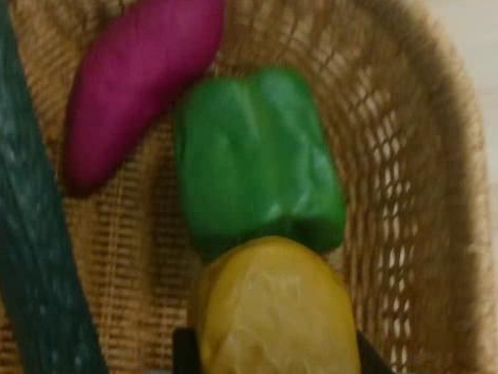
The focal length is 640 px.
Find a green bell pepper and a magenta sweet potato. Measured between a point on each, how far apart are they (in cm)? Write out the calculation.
Green bell pepper: pixel (255, 162), depth: about 24.8 cm
Magenta sweet potato: pixel (138, 82), depth: about 29.1 cm
Difference in the image plane: about 6.2 cm
Depth difference = 29.1 - 24.8 = 4.3 cm
Total distance = sqrt(difference in the image plane^2 + depth difference^2) = sqrt(6.2^2 + 4.3^2) = 7.5 cm
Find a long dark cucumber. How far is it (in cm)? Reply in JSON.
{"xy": [5, 202], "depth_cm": 24.4}
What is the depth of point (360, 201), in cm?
29.6
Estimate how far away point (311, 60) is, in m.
0.300
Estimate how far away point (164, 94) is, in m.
0.299
